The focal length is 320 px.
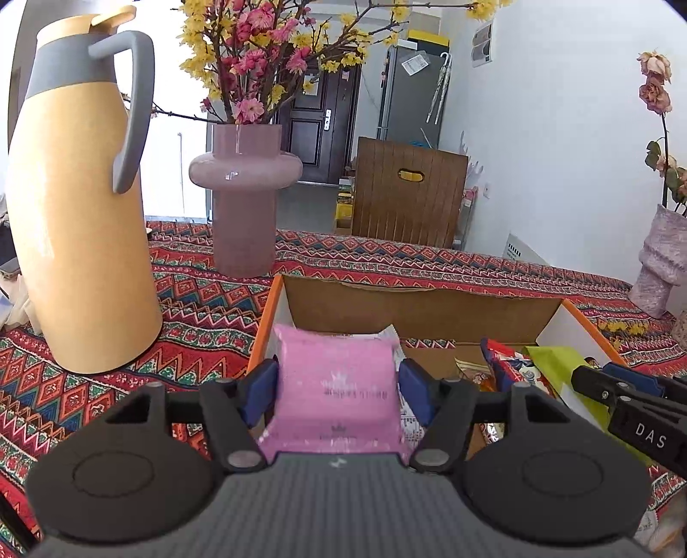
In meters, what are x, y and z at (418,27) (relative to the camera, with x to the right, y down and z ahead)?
(0.884, -2.893, 2.631)

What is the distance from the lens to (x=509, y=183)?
4.774ft

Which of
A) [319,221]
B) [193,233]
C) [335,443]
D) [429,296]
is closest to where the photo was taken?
[335,443]

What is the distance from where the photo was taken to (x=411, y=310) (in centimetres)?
31.1

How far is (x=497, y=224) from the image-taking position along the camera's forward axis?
5.190 feet

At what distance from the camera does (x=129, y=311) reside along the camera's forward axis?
0.793 ft

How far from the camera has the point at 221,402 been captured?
0.083 meters

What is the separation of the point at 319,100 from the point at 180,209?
2.696m

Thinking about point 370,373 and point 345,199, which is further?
point 345,199

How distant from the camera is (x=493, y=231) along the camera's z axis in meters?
1.622

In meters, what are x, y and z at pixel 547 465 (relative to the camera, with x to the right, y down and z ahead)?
(0.043, 0.037, 0.048)

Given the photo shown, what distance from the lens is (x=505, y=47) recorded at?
1.319 meters

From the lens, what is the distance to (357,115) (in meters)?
4.100

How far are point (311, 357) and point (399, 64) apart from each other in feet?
10.025

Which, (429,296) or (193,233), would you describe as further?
(193,233)

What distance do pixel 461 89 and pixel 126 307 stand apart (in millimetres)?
2716

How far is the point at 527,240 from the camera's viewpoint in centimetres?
128.2

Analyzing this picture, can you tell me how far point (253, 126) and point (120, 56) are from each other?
2993mm

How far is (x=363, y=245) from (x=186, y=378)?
39.4 centimetres

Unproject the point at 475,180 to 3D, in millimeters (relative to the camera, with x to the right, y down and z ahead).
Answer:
(888, -690, 1880)

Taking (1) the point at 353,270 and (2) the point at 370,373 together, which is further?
(1) the point at 353,270

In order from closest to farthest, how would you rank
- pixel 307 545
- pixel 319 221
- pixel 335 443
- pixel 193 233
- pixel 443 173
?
1. pixel 307 545
2. pixel 335 443
3. pixel 193 233
4. pixel 443 173
5. pixel 319 221

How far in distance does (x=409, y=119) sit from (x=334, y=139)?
75.36 inches
